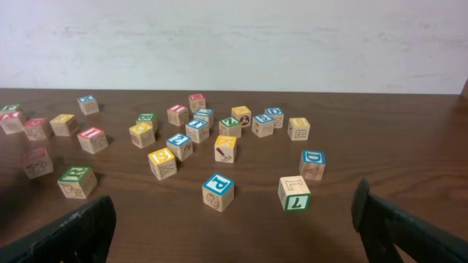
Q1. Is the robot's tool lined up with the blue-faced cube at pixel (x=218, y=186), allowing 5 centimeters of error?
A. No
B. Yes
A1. A. No

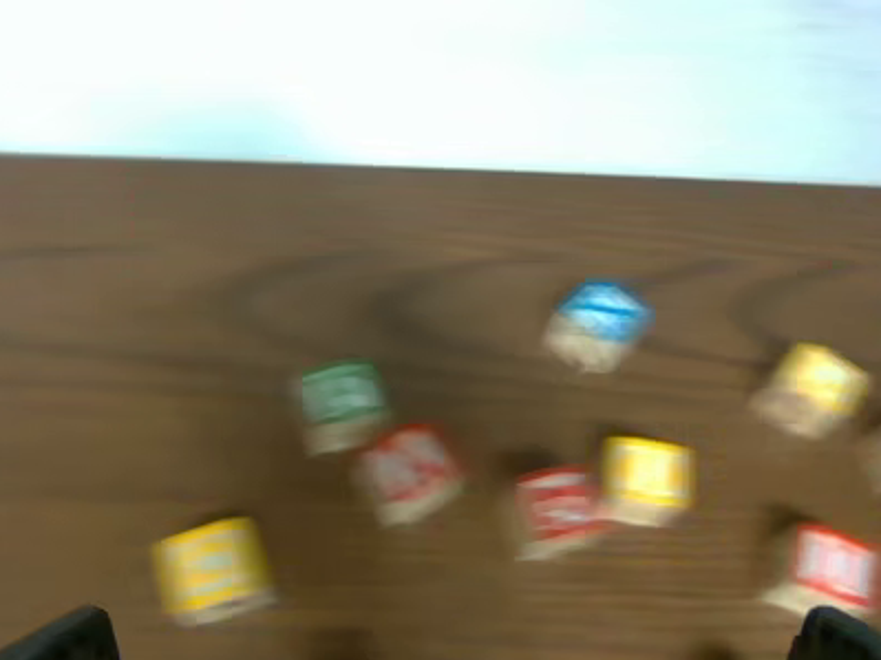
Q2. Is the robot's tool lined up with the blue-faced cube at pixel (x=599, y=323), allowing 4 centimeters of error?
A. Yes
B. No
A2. B. No

